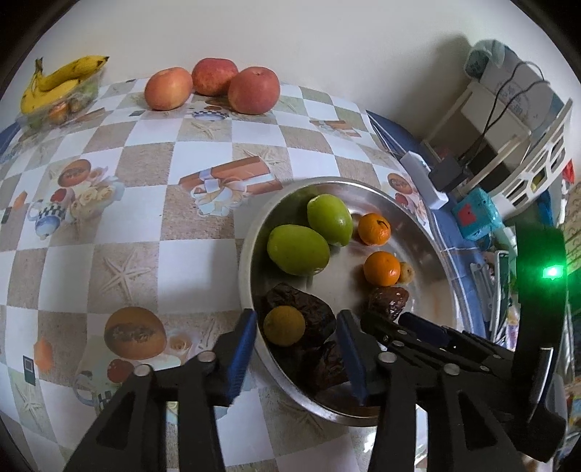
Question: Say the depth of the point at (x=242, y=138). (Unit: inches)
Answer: 9.2 in or so.

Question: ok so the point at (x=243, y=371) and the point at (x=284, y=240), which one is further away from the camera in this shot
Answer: That would be the point at (x=284, y=240).

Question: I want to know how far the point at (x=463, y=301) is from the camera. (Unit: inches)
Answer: Its depth is about 10.0 in.

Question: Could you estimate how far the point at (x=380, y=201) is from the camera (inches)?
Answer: I'd estimate 9.3 in.

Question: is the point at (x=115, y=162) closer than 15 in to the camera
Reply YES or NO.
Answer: YES

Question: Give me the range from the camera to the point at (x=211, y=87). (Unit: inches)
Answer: It's roughly 10.0 in from the lens.

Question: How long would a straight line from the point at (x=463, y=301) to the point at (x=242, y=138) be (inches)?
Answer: Close to 14.7 in.

